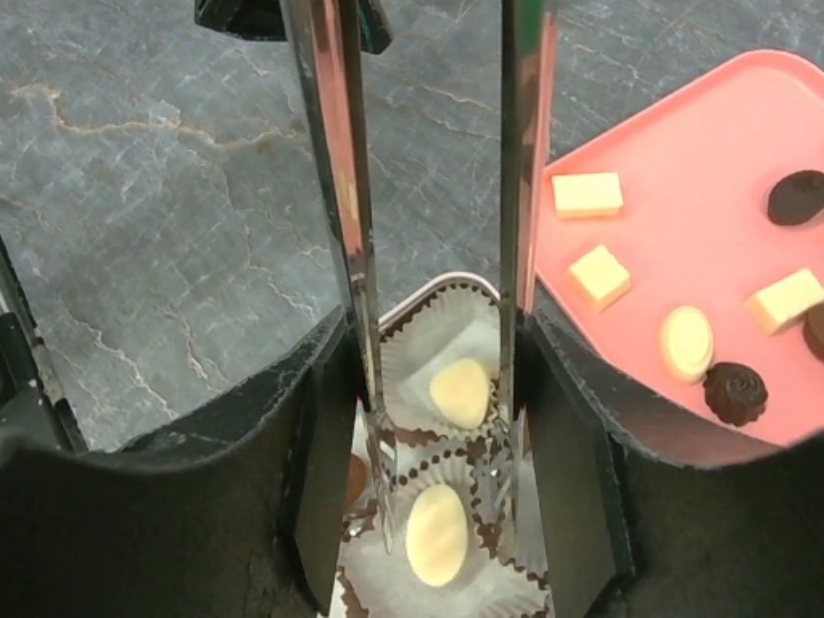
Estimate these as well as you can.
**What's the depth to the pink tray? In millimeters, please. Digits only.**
362

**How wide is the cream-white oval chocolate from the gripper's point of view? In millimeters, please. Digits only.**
25

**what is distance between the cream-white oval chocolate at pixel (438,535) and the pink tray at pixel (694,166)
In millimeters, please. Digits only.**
243

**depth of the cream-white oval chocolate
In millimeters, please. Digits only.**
254

